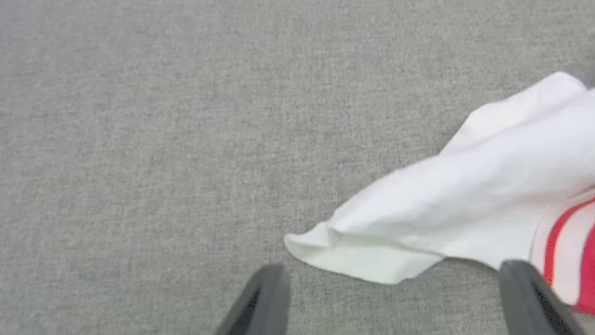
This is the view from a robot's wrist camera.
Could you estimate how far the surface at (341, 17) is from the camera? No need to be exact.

286 mm

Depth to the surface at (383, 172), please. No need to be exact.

217 mm

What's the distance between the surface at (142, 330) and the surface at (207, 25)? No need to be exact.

169 mm

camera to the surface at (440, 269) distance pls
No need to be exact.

186 mm

